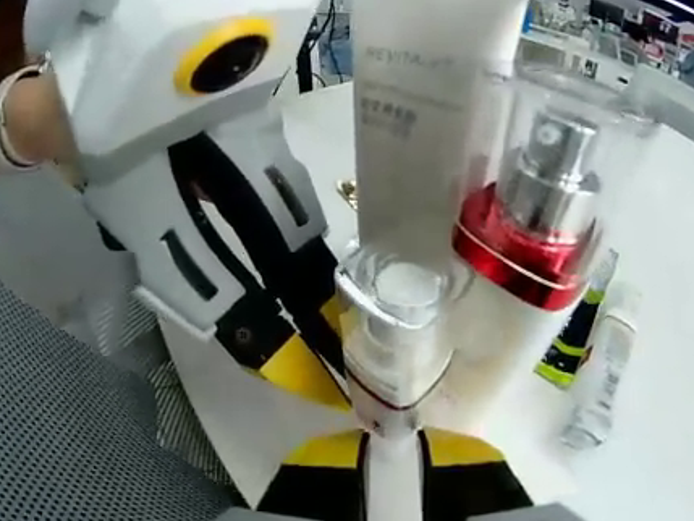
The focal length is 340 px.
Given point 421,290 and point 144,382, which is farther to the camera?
point 144,382

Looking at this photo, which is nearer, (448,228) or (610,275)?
(448,228)

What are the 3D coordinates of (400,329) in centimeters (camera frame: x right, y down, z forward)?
(1.2, 1.5, 7.5)

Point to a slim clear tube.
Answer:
[599, 384]

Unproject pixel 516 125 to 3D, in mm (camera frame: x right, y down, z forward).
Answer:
(36, -30, 63)

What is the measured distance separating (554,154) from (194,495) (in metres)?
0.21

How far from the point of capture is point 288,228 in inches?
5.03

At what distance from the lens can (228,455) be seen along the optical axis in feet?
0.51

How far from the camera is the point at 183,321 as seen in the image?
4.01 inches

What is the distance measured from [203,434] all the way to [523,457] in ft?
0.59

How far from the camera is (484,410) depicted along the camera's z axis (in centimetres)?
11.6

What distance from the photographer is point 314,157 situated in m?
0.38

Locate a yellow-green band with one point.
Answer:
(581, 327)

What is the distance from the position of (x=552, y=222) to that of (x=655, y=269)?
283 mm

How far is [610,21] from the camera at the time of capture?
266.9cm

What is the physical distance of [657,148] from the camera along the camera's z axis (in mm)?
436

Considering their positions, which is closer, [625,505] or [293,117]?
[625,505]

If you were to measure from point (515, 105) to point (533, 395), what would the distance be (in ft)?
0.54

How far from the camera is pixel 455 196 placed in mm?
92
